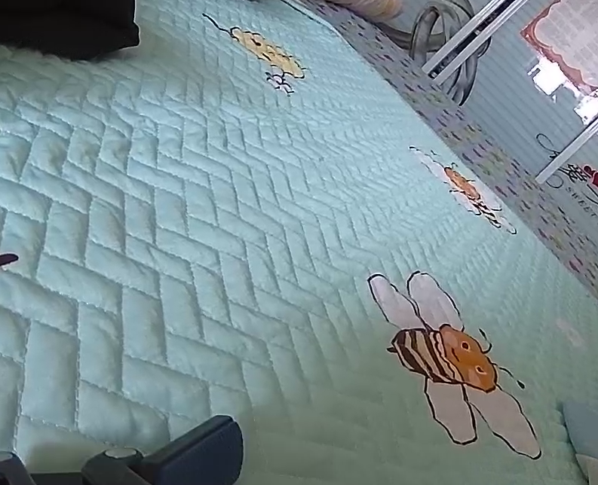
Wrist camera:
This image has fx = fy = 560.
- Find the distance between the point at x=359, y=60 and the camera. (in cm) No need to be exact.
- about 80 centimeters
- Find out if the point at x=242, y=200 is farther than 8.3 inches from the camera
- yes
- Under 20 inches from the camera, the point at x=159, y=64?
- yes
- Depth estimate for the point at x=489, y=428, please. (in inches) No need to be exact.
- about 10 inches
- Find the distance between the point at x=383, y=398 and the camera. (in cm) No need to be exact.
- about 23 centimeters
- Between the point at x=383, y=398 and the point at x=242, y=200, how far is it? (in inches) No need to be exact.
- about 5 inches
